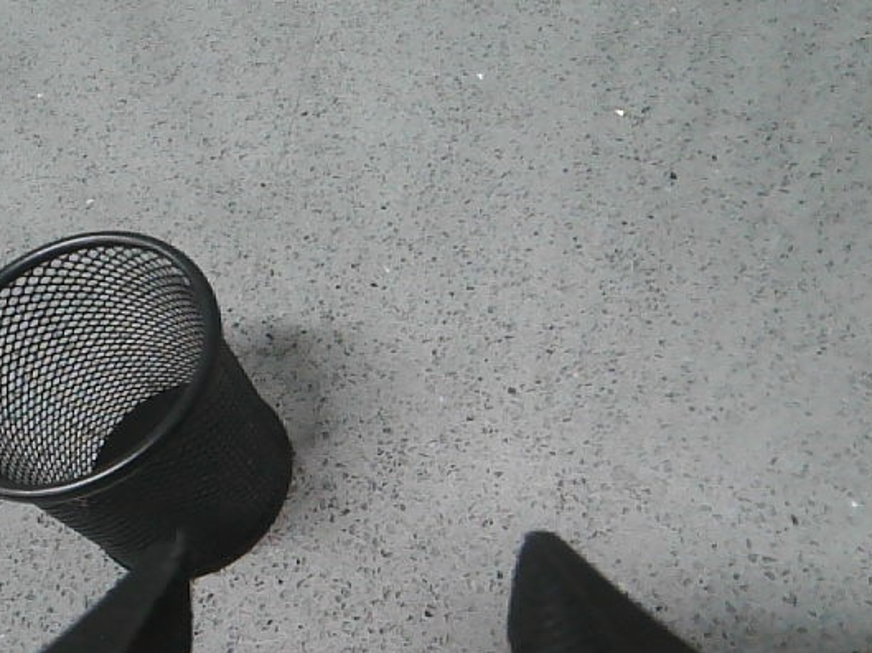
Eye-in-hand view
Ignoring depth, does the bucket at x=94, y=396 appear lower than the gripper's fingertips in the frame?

no

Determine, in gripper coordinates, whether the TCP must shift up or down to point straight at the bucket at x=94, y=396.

down

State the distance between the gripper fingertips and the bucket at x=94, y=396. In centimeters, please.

22.1 centimeters

